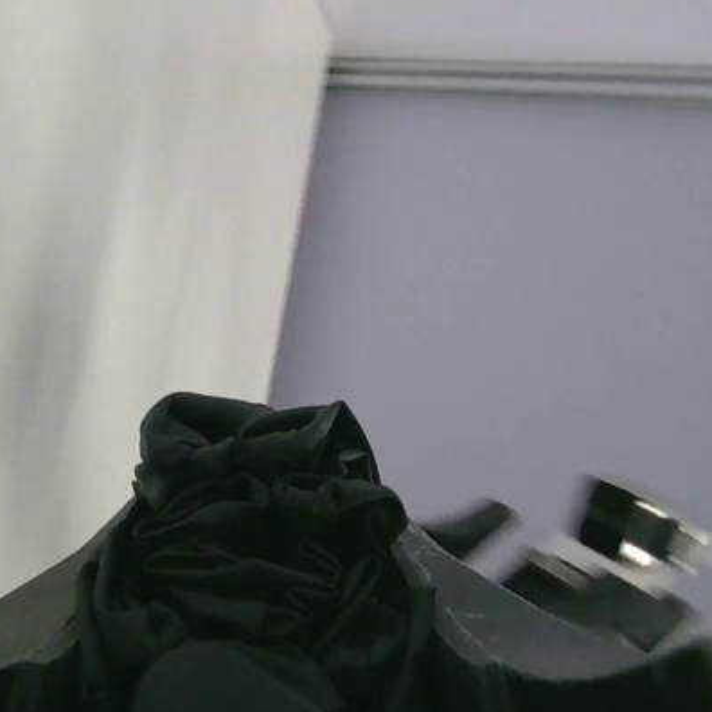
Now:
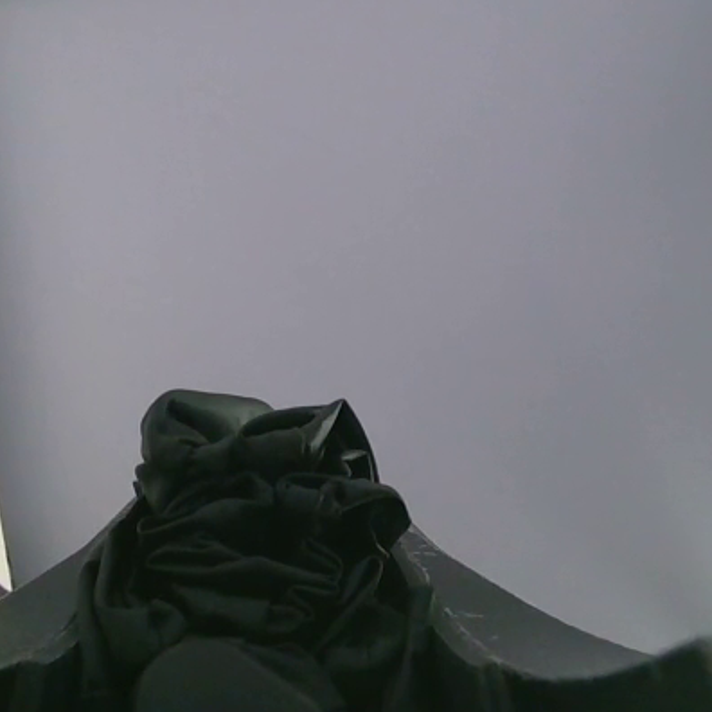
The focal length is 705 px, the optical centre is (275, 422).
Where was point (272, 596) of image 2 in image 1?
on the gripper
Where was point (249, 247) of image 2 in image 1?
[541, 382]
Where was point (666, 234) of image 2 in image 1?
out of view
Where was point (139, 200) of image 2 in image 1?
[449, 311]
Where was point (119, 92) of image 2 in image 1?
[462, 214]
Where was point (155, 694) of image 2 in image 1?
on the gripper
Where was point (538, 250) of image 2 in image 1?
out of view
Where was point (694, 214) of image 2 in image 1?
out of view
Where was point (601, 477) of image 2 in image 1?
out of view
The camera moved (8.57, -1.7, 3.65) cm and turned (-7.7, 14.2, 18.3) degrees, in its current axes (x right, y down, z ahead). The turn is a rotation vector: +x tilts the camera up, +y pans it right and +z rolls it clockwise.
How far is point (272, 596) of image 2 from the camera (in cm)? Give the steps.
Same point in image 1: it moves with the camera, so can't triangulate
Depth by eye ≈ 9.4 cm
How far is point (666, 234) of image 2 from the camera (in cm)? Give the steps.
Same point in image 1: out of view, so can't triangulate
Depth by eye ≈ 77.8 cm
